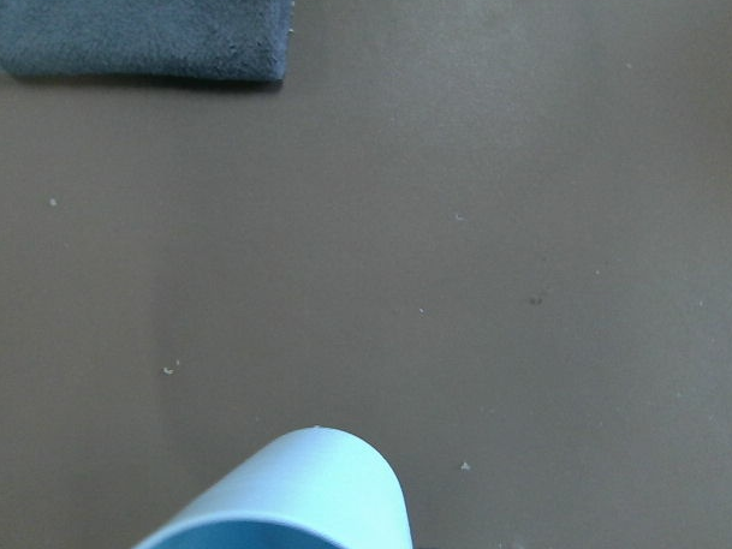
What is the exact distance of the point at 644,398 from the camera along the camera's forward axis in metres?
0.214

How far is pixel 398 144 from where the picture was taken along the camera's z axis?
0.741ft

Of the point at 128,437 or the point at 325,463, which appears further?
the point at 128,437

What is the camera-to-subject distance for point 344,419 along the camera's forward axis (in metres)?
0.217

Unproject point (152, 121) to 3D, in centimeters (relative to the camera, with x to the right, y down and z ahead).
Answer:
(-8.9, -6.3, 23.0)

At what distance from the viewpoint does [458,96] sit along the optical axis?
227 mm

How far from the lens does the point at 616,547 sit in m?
0.209

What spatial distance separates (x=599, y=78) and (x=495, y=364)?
12.3 cm

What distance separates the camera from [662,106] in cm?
22.4

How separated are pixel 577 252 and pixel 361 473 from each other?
119mm

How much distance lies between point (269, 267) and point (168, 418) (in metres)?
0.072

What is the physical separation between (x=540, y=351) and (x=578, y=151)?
0.081 metres

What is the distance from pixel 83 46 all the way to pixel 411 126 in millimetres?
135

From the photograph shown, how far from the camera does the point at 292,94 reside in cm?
22.9

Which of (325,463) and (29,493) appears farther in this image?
(29,493)

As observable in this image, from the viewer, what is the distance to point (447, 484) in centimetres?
21.3

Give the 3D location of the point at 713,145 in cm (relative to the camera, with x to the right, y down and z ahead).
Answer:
(13.8, -5.1, 22.1)

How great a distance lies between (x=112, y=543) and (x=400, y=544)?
0.426 feet

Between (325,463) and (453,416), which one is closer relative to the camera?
(325,463)

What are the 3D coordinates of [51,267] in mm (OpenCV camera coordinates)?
(-129, -3, 226)

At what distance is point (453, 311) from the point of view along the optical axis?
219 mm
